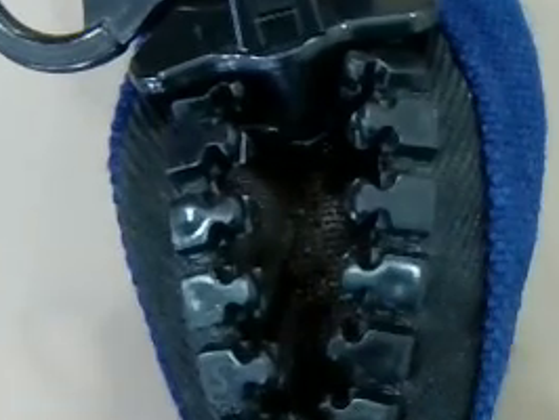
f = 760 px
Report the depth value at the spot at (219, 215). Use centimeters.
7.8 cm
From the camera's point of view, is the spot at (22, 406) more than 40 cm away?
no
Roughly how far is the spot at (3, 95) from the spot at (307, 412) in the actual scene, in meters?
0.135 m
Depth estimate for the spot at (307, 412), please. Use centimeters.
7.8 cm
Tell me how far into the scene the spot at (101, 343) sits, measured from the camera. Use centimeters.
19.0 cm
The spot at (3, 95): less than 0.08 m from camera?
no
